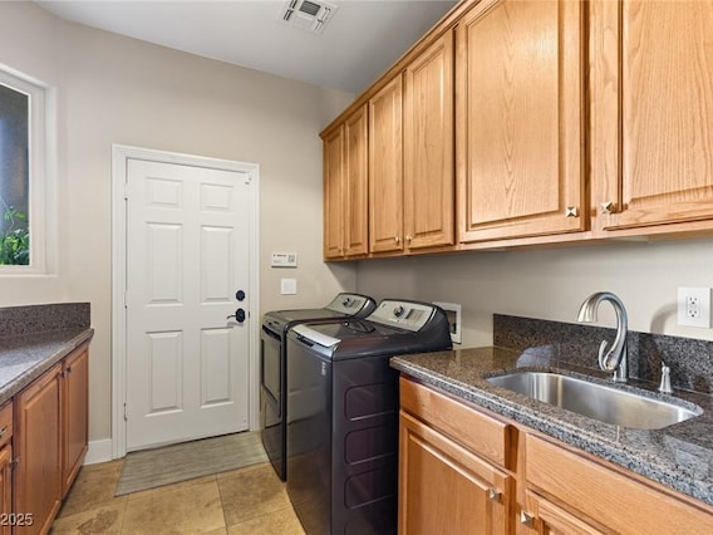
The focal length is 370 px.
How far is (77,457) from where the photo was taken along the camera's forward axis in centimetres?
208

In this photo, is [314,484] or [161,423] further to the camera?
[161,423]

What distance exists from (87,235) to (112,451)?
4.59ft

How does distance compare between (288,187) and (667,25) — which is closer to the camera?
(667,25)

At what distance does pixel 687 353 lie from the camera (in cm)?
108

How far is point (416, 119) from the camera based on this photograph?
1793 millimetres

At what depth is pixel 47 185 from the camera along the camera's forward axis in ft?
7.55

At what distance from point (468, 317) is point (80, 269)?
2390 millimetres

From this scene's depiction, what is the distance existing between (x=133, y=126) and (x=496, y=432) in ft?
9.11

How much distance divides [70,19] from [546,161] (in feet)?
9.53

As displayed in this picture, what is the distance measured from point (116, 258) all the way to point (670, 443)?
2.82 metres

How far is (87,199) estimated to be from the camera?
239 cm

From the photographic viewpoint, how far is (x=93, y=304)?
2.39 m

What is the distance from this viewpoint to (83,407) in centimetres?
221

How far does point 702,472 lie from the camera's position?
24.3 inches

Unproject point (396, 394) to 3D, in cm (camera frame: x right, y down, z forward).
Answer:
(18, 56, 162)

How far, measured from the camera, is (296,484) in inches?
73.3

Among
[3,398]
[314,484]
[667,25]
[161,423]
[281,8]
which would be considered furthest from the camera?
[161,423]

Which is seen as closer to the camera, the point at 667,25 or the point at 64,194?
the point at 667,25

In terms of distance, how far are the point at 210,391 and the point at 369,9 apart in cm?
268

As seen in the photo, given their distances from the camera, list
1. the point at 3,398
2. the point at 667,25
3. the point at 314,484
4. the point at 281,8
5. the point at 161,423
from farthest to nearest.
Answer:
the point at 161,423, the point at 281,8, the point at 314,484, the point at 3,398, the point at 667,25

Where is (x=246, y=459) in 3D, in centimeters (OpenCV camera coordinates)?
(-72, 126, 244)

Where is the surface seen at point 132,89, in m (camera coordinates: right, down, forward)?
(-1.50, -1.19, 2.51)
